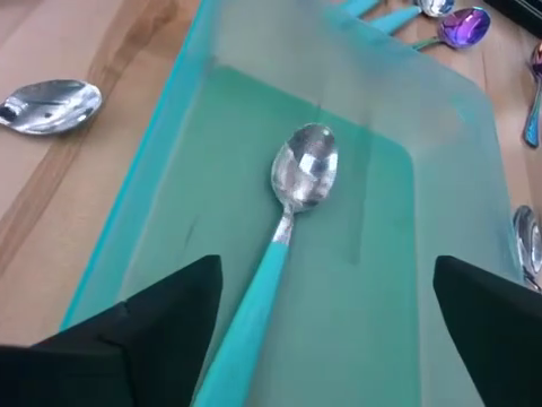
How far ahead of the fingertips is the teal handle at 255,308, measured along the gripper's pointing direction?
Approx. 5.0 cm.
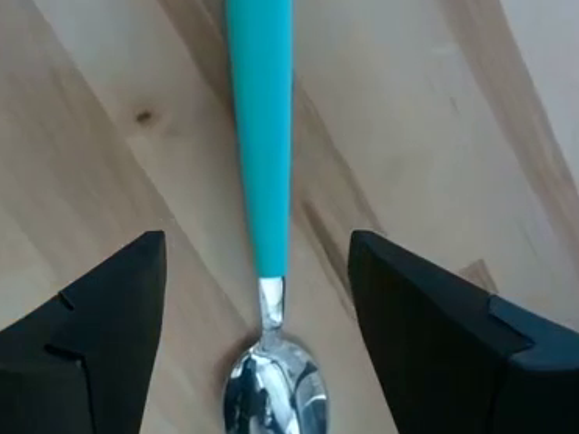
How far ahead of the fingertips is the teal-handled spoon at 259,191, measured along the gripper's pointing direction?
Approx. 5.3 cm.
